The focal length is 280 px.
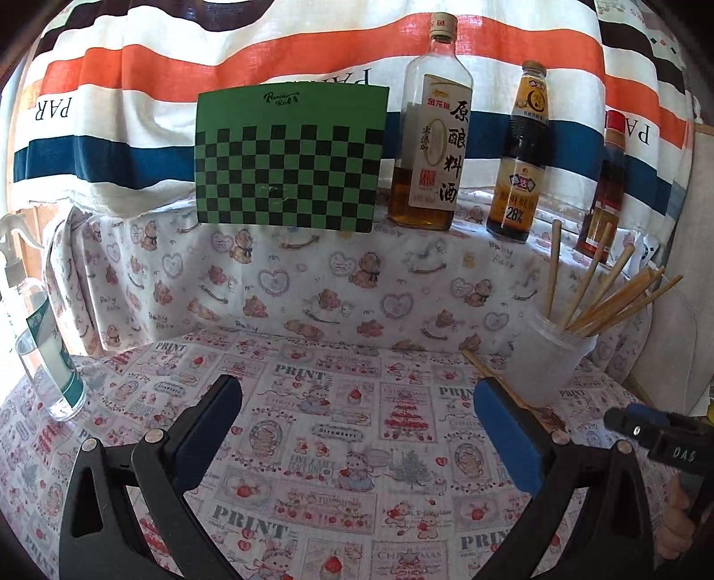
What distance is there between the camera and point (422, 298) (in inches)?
11.49

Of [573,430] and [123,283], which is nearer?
[573,430]

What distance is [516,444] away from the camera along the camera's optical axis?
68mm

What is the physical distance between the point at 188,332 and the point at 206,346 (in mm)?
62

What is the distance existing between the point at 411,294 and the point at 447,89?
0.220 metres

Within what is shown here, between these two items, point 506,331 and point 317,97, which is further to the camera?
point 506,331

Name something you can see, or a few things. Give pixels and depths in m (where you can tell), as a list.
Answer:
- dark bottle (520, 155): 0.245 m
- cup (548, 357): 0.223 m
- spray bottle (39, 338)
- red-capped bottle (607, 187)
- green chequered box (289, 155): 0.203 m
- striped curtain (312, 50)

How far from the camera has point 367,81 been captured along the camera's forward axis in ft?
0.821

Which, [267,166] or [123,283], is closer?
[267,166]

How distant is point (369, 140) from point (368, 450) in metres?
0.255

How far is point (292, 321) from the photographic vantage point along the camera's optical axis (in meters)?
0.303

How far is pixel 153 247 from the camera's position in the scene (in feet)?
0.860

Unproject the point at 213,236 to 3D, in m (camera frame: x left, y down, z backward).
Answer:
(0.153, -0.067, -0.261)

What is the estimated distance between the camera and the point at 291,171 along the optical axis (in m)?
0.211

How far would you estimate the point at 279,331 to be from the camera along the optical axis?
0.312 meters

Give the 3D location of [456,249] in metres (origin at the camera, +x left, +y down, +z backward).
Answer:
(-0.103, -0.050, -0.265)

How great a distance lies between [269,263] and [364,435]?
190 mm

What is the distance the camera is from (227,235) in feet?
0.861
